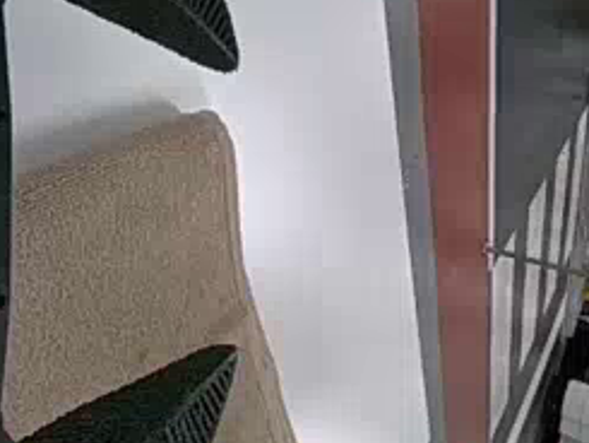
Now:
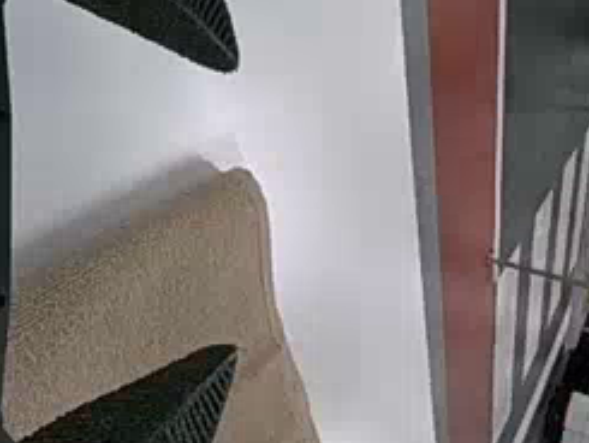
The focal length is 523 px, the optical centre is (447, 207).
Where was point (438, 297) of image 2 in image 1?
[433, 288]
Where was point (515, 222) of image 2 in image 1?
[509, 212]
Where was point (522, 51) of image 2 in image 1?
[513, 41]
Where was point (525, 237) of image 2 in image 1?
[519, 226]
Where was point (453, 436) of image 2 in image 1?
[451, 427]
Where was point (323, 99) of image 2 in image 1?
[301, 87]
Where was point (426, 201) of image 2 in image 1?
[419, 192]
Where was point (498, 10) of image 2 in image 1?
[488, 0]
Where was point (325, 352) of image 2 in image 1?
[311, 342]
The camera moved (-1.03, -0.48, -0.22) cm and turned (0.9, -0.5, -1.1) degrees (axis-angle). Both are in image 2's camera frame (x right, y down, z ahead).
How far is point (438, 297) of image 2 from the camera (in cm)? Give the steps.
Same point in image 1: (433, 288)
Lens distortion: small
With the camera's turn undone = (433, 288) rotated by (-0.9, 0.5, 1.1) degrees = (436, 296)
Shift in x = 436 - 438 = -2 px, too small to triangulate
Depth by eye ≈ 301.4 cm
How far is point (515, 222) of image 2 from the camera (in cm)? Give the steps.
Same point in image 1: (509, 212)
Lens distortion: small
With the camera's turn undone = (509, 212) rotated by (-0.9, 0.5, 1.1) degrees = (513, 221)
Shift in x = 513 - 515 = -2 px, too small to triangulate
Depth by eye ≈ 398.5 cm
